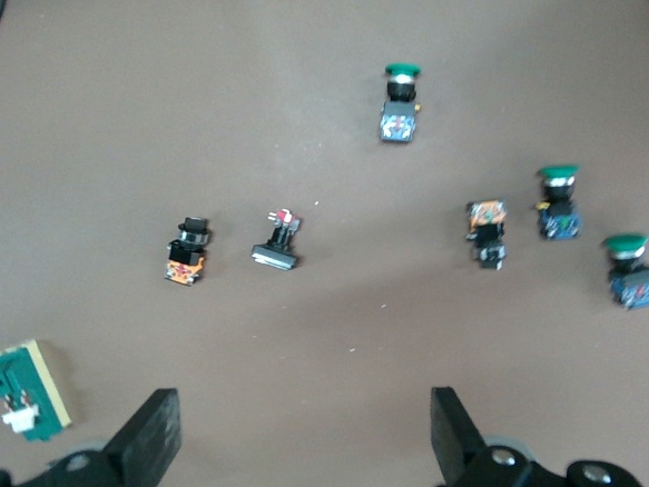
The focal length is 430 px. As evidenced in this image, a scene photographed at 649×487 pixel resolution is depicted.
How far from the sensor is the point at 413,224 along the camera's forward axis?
0.494 metres

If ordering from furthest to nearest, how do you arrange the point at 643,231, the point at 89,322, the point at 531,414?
the point at 89,322 → the point at 531,414 → the point at 643,231

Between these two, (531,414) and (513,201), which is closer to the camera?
(513,201)

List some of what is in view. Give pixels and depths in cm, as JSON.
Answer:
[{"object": "switch", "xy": [23, 389], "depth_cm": 53.1}]

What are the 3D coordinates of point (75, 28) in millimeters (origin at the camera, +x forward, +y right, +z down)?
(497, -285, -246)

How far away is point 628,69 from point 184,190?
50.8 centimetres

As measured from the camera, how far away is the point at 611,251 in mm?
466

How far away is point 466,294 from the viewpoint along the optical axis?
0.501m

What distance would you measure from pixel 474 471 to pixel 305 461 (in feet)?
1.681

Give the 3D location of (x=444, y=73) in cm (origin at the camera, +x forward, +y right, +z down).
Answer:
(46.6, 13.1, -18.5)

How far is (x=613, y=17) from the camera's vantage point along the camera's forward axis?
441mm

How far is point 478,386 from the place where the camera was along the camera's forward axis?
517 millimetres

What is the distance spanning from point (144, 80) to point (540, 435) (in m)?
0.636

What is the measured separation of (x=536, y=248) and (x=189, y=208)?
406 millimetres

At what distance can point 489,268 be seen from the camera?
19.02 inches

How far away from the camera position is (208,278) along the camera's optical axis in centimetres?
52.7

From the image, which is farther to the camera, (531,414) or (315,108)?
(531,414)

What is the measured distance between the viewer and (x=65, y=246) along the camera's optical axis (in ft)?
1.766
